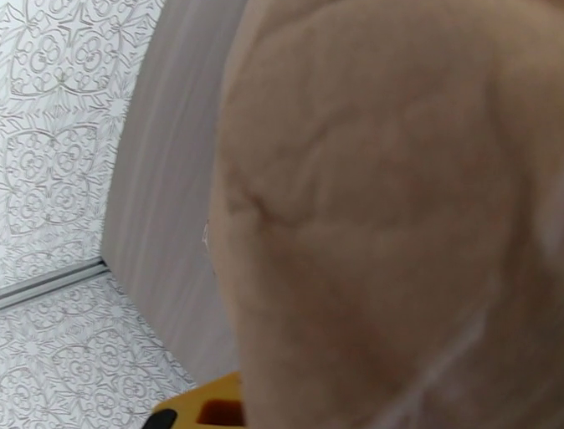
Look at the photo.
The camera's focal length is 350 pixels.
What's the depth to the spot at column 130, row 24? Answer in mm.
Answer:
381
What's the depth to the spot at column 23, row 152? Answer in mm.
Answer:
380
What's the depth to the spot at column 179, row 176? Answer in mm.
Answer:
413
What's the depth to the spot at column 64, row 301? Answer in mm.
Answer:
562
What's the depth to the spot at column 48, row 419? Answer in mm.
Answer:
382
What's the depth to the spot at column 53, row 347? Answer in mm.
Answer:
484
